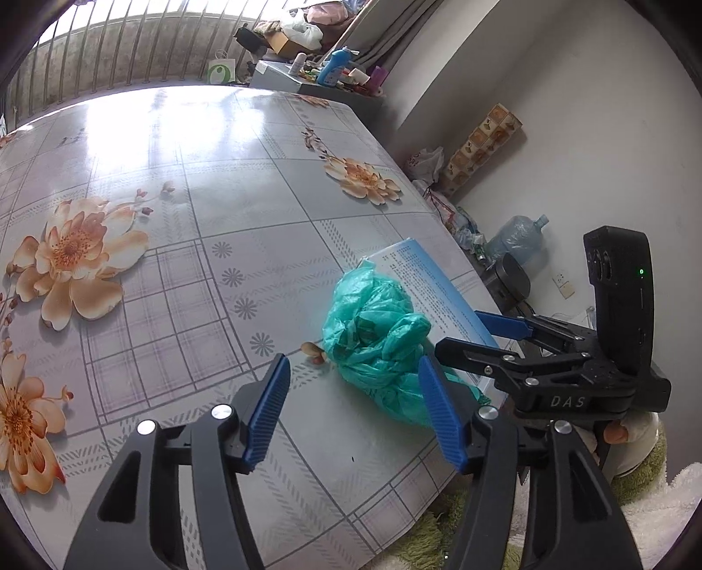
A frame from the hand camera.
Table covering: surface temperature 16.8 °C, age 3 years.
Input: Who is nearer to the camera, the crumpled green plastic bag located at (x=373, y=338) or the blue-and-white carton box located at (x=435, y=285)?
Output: The closer one is the crumpled green plastic bag.
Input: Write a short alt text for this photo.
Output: Black grippers with blue-padded tips reach toward a crumpled teal plastic bag on a floral-patterned table.
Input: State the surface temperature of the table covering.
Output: The table covering's surface temperature is 16.8 °C.
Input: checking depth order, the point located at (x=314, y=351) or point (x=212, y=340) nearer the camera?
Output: Point (x=212, y=340) is the nearer one.
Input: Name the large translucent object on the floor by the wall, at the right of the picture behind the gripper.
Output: A plastic water jug
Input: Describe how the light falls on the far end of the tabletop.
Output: Bright light from the window side leaves a strong white glare there.
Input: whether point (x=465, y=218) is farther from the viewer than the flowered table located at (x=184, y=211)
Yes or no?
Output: yes
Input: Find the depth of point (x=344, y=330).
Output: 14.3cm or so.
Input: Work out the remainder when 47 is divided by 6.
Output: 5
